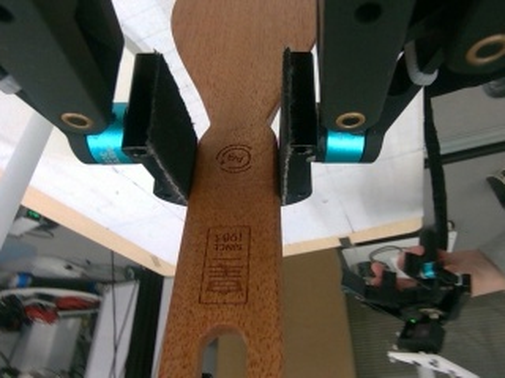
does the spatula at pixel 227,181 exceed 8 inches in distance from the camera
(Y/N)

N.

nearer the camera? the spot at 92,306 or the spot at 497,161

spot at 497,161

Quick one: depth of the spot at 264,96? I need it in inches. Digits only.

4.1

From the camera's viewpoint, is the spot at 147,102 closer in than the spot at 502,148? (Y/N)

Y.

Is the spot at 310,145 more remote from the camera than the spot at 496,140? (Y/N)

N.

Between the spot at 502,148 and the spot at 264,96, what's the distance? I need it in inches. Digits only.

62.3

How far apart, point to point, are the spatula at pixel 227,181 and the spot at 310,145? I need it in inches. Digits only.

1.2

